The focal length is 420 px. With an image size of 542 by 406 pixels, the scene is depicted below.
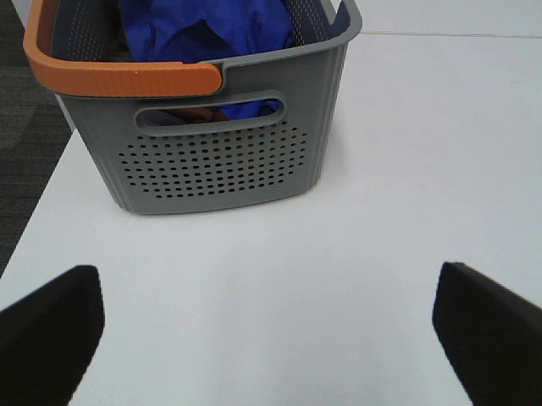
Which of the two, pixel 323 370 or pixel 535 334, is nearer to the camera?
pixel 535 334

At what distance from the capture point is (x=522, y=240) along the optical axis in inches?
16.68

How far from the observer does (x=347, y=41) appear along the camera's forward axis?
31.5 cm

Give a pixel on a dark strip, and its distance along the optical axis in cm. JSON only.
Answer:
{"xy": [21, 110], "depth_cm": 160.6}

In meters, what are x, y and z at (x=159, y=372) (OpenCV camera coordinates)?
(-0.088, 0.152, 0.340)

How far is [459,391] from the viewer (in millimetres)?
331

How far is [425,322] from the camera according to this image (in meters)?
0.367

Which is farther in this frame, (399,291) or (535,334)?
(399,291)

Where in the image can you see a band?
[118, 80]

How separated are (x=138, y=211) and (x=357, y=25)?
0.276 m

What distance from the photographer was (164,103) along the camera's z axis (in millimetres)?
316

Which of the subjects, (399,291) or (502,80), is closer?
(399,291)

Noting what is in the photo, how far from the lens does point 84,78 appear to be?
0.954 feet

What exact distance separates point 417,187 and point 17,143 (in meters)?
1.472

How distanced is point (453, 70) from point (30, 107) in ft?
5.108

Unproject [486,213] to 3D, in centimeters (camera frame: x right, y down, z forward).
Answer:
(23.0, 3.1, 44.6)

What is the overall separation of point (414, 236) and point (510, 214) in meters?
0.110

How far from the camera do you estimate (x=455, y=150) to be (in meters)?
0.508

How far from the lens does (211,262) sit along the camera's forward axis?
1.332ft
